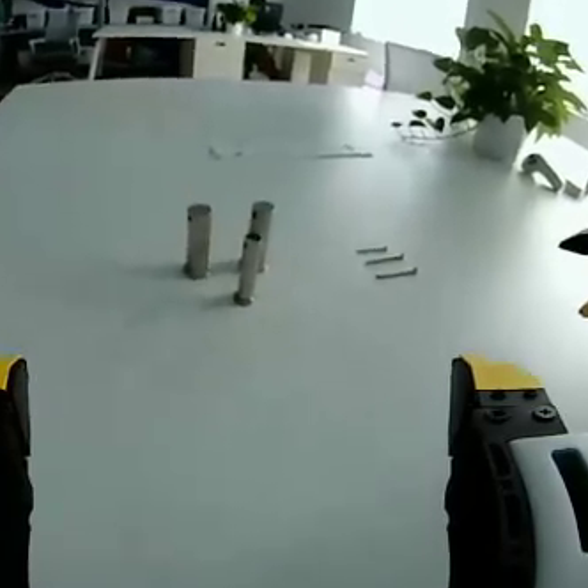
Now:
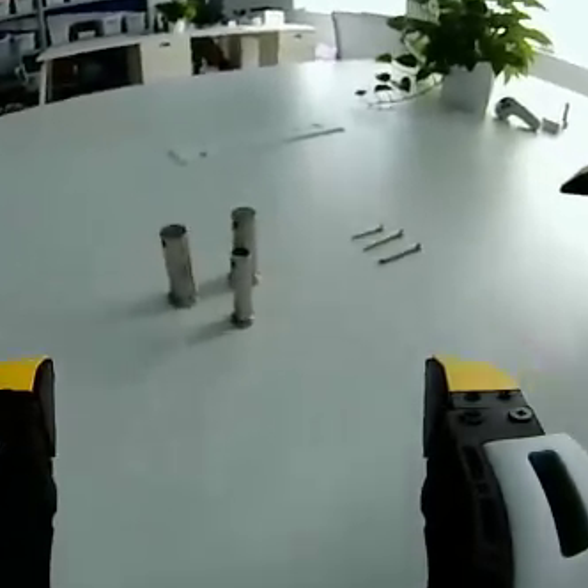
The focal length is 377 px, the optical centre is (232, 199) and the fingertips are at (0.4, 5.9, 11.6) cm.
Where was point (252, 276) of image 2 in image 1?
[260, 264]
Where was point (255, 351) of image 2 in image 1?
[251, 328]
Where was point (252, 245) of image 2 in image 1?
[265, 235]
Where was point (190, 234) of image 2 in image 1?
[212, 215]
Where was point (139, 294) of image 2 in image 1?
[154, 262]
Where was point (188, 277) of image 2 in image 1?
[204, 253]
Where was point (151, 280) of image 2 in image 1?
[169, 252]
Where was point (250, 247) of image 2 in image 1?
[263, 236]
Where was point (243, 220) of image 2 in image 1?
[261, 212]
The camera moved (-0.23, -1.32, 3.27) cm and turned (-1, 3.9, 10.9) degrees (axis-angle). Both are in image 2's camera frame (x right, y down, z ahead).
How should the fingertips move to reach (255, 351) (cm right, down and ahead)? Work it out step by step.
Match in image 1: (251, 328)
Lens distortion: too large to triangulate
Depth ≈ 24.7 cm
Right of the camera ≈ 1.6 cm
Down from the camera ≈ 10.6 cm
From the fingertips = (right, down, depth) - fingertips = (1.6, 10.6, 24.7) - (0.4, 5.9, 11.6) = (1.2, 4.7, 13.1) cm
Between the fingers? no
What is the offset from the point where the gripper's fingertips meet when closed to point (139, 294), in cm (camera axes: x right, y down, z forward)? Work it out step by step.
Match in image 1: (154, 262)
Lens distortion: too large to triangulate
Depth ≈ 29.9 cm
Right of the camera ≈ -7.7 cm
Down from the camera ≈ 7.9 cm
From the fingertips = (right, down, depth) - fingertips = (-7.7, 7.9, 29.9) - (0.4, 5.9, 11.6) = (-8.1, 2.0, 18.3) cm
Between the fingers? no
